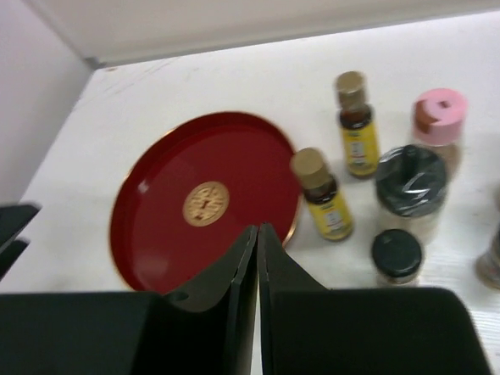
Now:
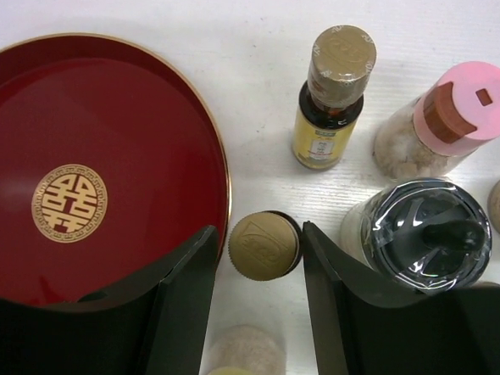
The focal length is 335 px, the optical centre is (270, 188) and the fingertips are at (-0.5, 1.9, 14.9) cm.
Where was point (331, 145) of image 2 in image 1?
[362, 146]
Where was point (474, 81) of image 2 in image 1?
[435, 98]
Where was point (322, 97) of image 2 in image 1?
[343, 106]
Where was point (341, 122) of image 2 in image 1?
[359, 124]
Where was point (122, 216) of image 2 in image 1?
[236, 209]
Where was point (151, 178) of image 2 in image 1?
[256, 186]
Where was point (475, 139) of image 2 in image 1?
[440, 126]
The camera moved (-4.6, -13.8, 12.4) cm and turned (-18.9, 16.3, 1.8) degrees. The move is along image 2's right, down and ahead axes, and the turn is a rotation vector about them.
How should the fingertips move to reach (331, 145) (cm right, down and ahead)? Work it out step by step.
Match in image 1: (362, 146)
Lens distortion: small
With the camera's turn undone = (362, 146) rotated by (18.9, -16.3, -1.8) degrees = (265, 26)
Parallax in y = 26 - 145 = -119 px
Pixels from centre = 26 - 188 = -162 px
Depth = (focal length · move down - pixels from centre · move ahead) / parallax = (335 · (-13.8) - (-162) · 12.4) / (-119) = (-4623 - (-2008.8)) / (-119) = -2614.2 / (-119) = 22.0 cm
Right of the camera = (x - centre x) · depth / focal length = (331 - 270) · 22.0 / 335 = 4.0 cm
Down from the camera = (y - centre y) · depth / focal length = (145 - 188) · 22.0 / 335 = -2.8 cm
Offset = (right, down, depth) - fingertips = (4.0, -2.8, 22.0) - (-0.5, 1.9, 14.9) = (4.5, -4.7, 7.1) cm
Between the fingers? no
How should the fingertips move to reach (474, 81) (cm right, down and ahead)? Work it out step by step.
Match in image 1: (435, 98)
Lens distortion: small
With the camera's turn undone = (435, 98) rotated by (18.9, -16.3, -1.8) degrees = (339, -25)
Parallax in x = 339 - 474 = -135 px
Pixels from centre = 339 - 270 = 69 px
Depth = (focal length · move right - pixels from centre · move ahead) / parallax = (335 · (-4.6) - 69 · 12.4) / (-135) = (-1541 - 855.6) / (-135) = -2396.6 / (-135) = 17.8 cm
Right of the camera ≈ 11.0 cm
Down from the camera ≈ -5.8 cm
Offset = (right, down, depth) - fingertips = (11.0, -5.8, 17.8) - (-0.5, 1.9, 14.9) = (11.5, -7.7, 2.9) cm
Between the fingers? no
